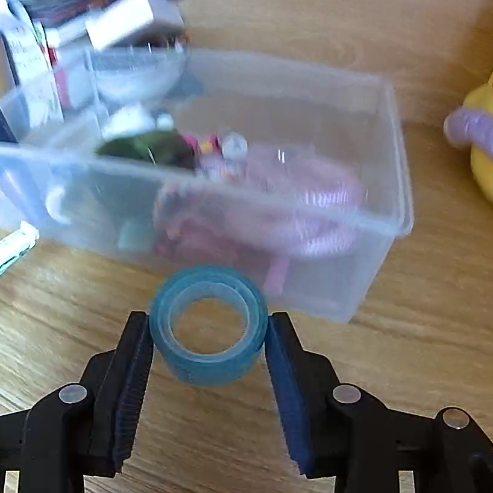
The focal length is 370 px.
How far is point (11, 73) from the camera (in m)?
0.31
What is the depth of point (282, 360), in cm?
9.5
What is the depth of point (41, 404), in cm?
7.1
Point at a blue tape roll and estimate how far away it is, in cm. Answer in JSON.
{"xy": [190, 285], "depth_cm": 12.6}
